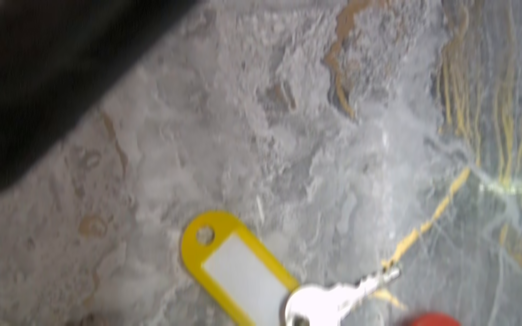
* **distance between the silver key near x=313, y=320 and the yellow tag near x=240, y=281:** 2.6cm
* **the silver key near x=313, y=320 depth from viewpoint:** 11.0cm
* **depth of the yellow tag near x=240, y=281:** 11.2cm
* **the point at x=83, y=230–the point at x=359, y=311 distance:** 9.2cm
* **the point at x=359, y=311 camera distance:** 11.1cm
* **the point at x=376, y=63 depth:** 13.6cm
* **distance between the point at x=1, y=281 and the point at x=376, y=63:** 14.2cm
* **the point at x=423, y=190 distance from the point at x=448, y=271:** 2.6cm
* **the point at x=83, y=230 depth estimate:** 11.5cm
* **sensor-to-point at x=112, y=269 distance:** 11.2cm
